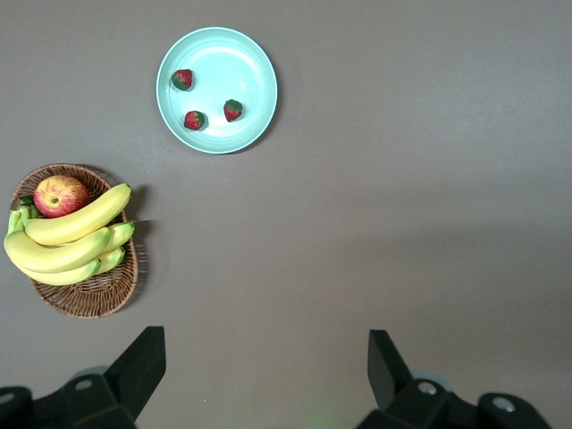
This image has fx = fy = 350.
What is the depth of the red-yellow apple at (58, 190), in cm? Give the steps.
Actual size ≈ 6.3 cm
Edge pixels: (53, 176), (67, 214)
Apparent size = √((67 - 53)² + (214 - 176)²) = 40 px
Depth = focal length × actual size / apparent size = 350 × 6.3 / 40 = 55.1 cm
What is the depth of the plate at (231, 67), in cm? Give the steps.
Actual size ≈ 19.8 cm
Edge pixels: (217, 27), (217, 153)
Apparent size = 153 - 27 = 126 px
Depth = focal length × actual size / apparent size = 350 × 19.8 / 126 = 55.0 cm
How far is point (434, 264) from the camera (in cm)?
62.6
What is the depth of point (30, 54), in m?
0.579
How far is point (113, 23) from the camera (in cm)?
56.8
